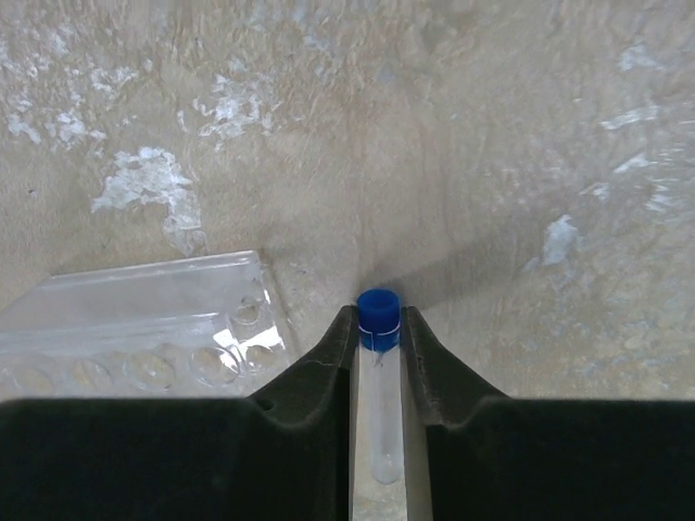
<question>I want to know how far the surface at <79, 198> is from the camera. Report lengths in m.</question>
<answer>0.15 meters</answer>
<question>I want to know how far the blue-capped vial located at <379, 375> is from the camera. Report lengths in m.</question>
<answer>0.17 meters</answer>
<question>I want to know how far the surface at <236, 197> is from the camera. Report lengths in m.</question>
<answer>0.14 meters</answer>
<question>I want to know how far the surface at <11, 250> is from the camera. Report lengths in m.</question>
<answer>0.16 meters</answer>
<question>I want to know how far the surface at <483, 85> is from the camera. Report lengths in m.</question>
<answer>0.12 meters</answer>
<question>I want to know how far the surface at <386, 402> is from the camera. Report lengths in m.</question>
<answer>0.18 meters</answer>
